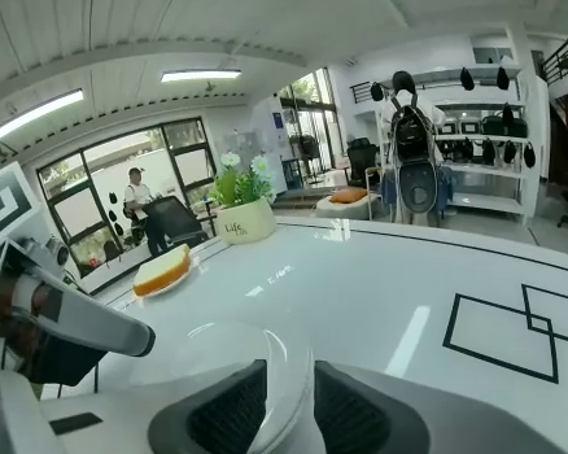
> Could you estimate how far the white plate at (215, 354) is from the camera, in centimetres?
12.3 cm
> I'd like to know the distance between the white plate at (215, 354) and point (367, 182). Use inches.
98.8 in
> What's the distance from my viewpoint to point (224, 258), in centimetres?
35.8 cm
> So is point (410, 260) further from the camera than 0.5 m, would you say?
No
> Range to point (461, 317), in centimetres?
11.5 cm
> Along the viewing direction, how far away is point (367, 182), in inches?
90.4 in
